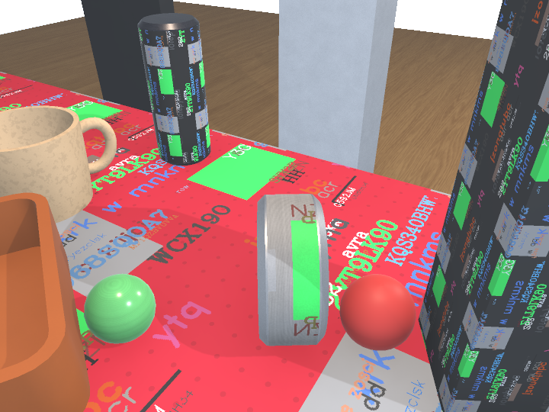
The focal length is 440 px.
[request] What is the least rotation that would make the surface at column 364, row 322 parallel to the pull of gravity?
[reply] 25°.
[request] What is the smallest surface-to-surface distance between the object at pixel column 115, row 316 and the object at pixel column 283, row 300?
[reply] 6.2cm.
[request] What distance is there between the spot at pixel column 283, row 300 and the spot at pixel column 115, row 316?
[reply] 9.5cm.
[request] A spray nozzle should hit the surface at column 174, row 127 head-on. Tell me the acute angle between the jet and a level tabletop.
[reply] 0°.
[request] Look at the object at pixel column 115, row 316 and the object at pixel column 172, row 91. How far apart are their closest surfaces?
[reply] 18.4cm.
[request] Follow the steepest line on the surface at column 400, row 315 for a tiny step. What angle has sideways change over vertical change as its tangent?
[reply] 39°.
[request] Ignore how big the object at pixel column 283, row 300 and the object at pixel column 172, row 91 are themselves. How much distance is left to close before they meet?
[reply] 17.2cm.
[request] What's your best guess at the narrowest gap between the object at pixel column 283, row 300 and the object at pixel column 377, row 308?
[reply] 1.2cm.
